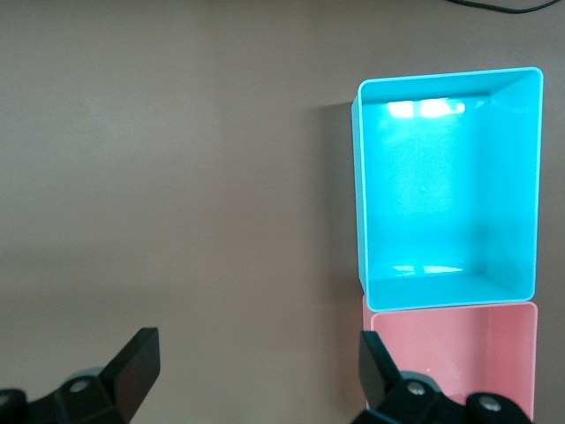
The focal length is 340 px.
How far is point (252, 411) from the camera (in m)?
0.63
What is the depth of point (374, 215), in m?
0.57
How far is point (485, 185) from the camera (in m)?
0.56
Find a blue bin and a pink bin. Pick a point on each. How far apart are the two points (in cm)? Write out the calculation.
Blue bin: pixel (446, 145), depth ≈ 55.4 cm
Pink bin: pixel (471, 348), depth ≈ 60.2 cm
Offset in the image plane ≈ 35.8 cm
Depth offset = 60.2 − 55.4 = 4.8 cm
Distance = √(offset in the image plane² + depth offset²) = √(35.8² + 4.8²) = 36.1 cm
